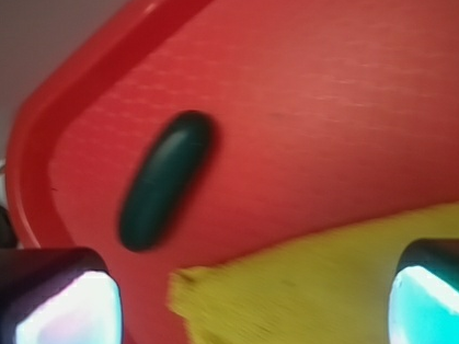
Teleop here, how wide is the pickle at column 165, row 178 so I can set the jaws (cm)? Somewhere near 3 cm.
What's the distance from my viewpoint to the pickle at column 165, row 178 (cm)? Somewhere near 17 cm.
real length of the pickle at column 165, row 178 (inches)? It's about 3 in long.
